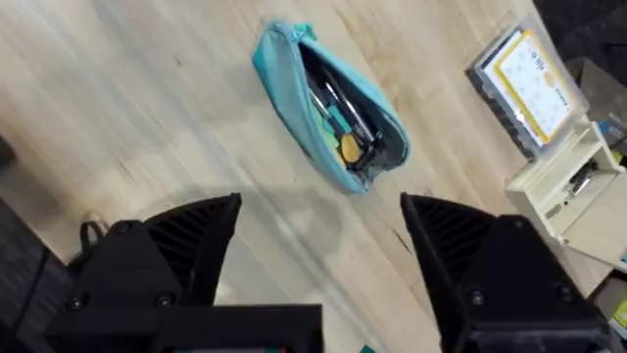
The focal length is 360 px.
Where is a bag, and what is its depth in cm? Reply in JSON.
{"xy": [299, 86], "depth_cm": 40.0}
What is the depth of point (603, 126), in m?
1.72
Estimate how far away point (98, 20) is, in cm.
40.3
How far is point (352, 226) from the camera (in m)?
0.51
